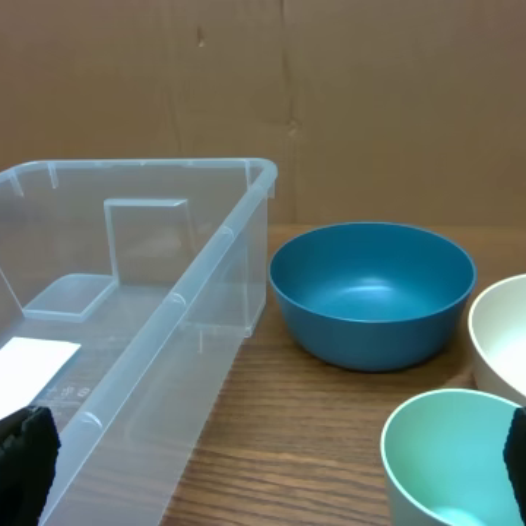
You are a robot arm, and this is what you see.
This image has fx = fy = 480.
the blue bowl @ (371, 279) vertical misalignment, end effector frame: 0.140 m down
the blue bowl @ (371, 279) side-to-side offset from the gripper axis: 0.093 m to the right
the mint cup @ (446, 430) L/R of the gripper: right
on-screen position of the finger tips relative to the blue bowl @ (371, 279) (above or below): below
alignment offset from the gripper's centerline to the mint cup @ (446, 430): 0.088 m to the right, 0.111 m down
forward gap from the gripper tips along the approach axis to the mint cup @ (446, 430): 0.116 m
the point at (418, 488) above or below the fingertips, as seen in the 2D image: below
